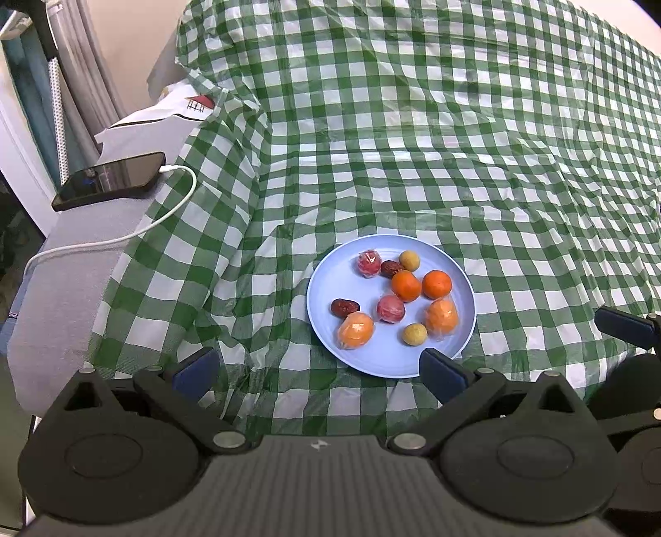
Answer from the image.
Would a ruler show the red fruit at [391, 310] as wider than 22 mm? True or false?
True
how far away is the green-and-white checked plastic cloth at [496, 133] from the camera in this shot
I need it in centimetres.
54.6 cm
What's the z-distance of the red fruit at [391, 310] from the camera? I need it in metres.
0.336 m
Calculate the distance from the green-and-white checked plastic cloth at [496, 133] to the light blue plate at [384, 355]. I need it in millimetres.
559 mm
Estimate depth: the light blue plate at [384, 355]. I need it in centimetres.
32.2 cm
